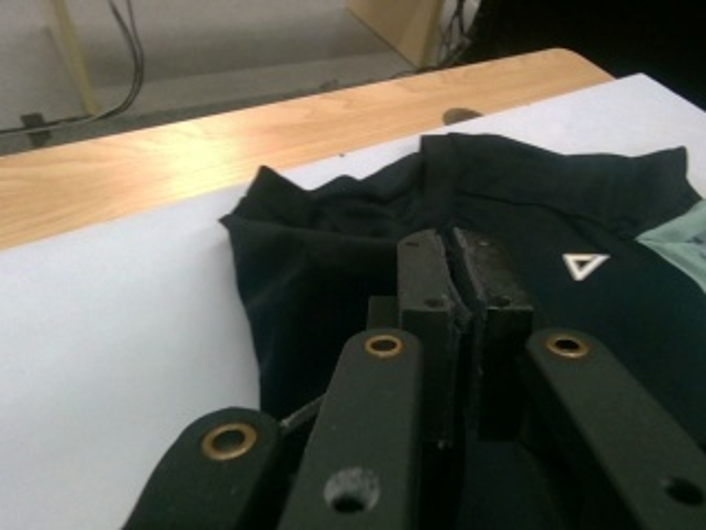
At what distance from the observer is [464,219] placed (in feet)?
0.972

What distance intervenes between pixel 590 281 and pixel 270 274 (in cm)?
16.7

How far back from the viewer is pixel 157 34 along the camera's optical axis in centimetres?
175.5

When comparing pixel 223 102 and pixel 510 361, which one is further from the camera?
pixel 223 102

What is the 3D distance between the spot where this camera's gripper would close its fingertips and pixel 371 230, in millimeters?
170

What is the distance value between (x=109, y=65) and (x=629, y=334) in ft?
5.523

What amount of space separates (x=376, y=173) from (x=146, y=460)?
211mm

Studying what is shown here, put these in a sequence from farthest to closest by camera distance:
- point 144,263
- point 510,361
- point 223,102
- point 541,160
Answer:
point 223,102 > point 541,160 > point 144,263 > point 510,361

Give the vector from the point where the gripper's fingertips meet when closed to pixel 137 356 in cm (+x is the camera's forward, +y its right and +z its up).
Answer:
(10.9, -11.5, -3.3)

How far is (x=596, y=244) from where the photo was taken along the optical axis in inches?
10.57

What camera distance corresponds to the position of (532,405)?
0.247 ft

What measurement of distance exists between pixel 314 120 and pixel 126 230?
18.4 centimetres

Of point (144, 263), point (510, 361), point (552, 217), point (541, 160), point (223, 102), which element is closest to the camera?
point (510, 361)

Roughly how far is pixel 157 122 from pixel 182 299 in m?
1.384

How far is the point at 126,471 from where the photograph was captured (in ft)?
0.622

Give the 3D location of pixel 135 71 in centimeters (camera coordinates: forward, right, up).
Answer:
(139.3, -60.3, 54.0)

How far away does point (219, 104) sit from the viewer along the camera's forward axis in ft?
5.083

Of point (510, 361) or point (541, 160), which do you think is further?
point (541, 160)

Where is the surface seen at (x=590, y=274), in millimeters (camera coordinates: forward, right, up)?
(250, 130, -5)

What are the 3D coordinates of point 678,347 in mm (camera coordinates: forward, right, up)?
(223, 162, -41)

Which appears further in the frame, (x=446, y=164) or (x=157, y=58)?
(x=157, y=58)

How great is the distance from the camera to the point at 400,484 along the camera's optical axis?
0.048 m

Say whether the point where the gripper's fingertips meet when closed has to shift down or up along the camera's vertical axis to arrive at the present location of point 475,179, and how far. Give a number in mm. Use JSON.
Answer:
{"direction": "up", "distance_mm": 65}

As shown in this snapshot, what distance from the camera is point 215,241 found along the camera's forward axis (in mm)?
270

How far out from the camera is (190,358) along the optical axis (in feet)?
0.731

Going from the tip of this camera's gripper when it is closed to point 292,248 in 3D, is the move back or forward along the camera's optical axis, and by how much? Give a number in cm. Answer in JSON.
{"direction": "forward", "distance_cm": 12.4}

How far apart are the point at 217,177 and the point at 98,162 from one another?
0.075m
